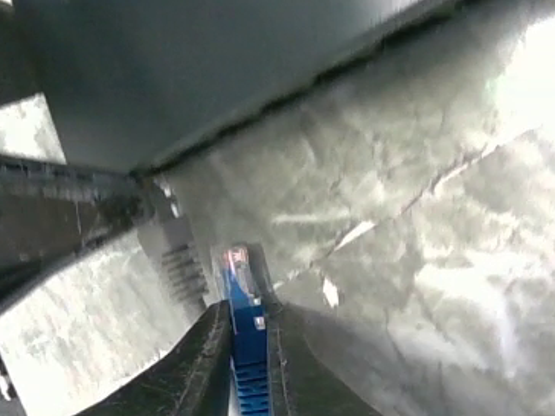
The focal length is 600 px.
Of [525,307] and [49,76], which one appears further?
[49,76]

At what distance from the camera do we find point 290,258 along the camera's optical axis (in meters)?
0.143

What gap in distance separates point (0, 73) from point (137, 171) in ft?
0.214

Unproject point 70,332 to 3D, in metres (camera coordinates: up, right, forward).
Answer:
(-0.053, -0.087, 0.248)

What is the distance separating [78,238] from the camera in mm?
134

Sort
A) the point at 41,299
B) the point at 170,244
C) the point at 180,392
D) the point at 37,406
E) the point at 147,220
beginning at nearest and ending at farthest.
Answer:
the point at 180,392 → the point at 147,220 → the point at 170,244 → the point at 41,299 → the point at 37,406

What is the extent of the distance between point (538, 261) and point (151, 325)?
0.134 metres

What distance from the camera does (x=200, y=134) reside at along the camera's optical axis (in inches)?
4.61

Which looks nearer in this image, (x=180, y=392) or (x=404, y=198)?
(x=180, y=392)

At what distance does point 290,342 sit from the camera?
114 mm

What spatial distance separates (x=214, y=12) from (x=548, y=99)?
5.6cm

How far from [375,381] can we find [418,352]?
15mm

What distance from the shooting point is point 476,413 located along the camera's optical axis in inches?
4.55

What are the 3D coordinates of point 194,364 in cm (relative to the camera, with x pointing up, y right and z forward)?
(-2.7, -1.4, 10.1)

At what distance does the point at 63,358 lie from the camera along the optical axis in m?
0.261

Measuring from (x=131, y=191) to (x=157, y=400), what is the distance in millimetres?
61

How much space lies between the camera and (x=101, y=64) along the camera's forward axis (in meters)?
0.133

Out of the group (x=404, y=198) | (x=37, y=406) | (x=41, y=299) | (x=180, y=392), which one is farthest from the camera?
(x=37, y=406)

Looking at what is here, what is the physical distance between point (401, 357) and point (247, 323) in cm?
3.8

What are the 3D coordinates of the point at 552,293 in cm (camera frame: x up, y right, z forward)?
(-1.4, 4.6, 10.0)

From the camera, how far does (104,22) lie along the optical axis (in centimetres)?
12.8

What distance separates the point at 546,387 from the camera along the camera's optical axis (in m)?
0.104

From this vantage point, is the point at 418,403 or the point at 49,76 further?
the point at 49,76
